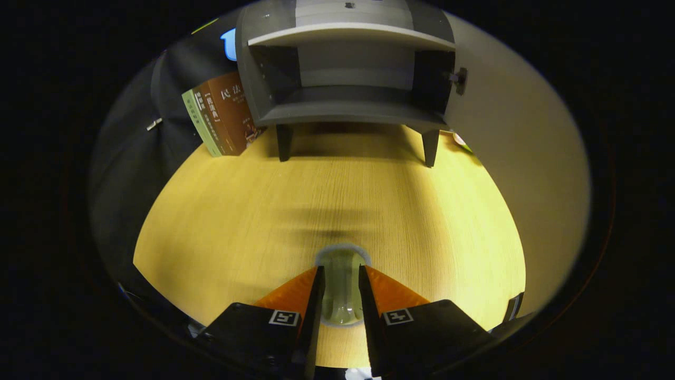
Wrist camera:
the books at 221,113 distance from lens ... 11.6in
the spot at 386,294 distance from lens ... 3.7in
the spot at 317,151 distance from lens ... 14.7in
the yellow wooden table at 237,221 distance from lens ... 10.9in
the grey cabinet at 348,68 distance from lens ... 14.5in
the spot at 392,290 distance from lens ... 3.9in
